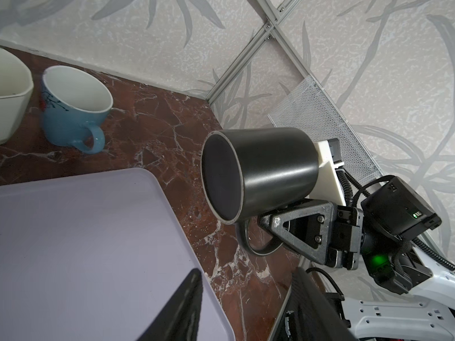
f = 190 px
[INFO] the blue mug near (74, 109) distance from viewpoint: 0.265 m.
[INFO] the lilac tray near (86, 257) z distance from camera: 0.272 m.
